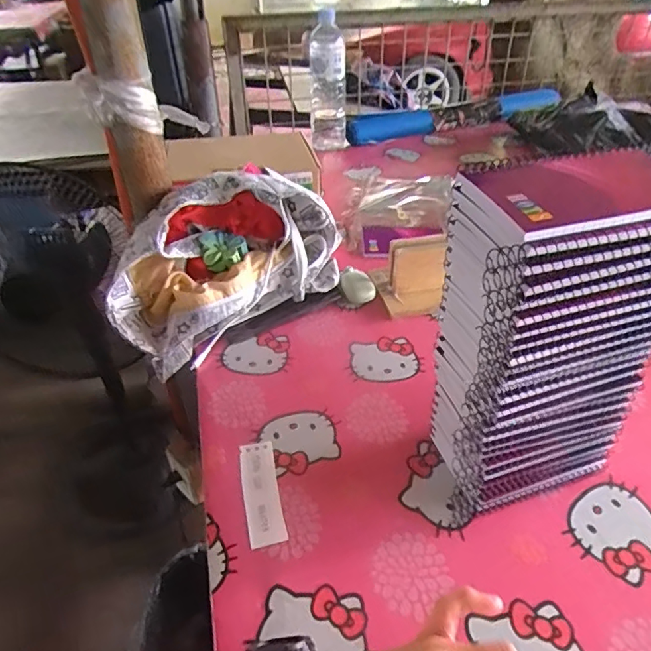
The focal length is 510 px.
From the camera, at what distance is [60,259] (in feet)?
3.152

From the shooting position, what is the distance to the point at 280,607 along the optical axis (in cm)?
38.9

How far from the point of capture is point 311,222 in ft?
2.186

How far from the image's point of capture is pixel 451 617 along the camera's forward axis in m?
0.294

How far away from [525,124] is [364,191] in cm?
44.4

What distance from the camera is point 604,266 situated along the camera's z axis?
0.954ft

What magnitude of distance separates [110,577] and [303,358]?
1.038 meters

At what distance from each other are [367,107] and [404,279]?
0.983 m

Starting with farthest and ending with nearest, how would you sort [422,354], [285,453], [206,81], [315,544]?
[206,81] > [422,354] > [285,453] > [315,544]

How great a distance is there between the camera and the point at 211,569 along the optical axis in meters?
0.412

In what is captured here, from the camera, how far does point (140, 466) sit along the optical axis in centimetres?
144.1

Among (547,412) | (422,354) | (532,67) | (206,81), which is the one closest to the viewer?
(547,412)

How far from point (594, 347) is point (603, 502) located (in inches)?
7.30

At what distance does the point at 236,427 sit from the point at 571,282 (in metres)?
0.359

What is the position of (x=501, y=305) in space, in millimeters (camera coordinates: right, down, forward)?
(101, -11, 290)

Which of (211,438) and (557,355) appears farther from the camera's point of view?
(211,438)

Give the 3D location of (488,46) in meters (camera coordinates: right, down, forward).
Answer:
(0.406, -0.694, 1.258)

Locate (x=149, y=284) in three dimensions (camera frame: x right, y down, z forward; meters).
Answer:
(-0.216, -0.050, 0.620)

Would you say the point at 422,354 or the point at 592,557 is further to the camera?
the point at 422,354

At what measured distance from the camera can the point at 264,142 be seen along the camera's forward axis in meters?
1.009

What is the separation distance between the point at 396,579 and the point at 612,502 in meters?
0.208

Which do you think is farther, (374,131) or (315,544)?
(374,131)

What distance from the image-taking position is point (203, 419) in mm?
539
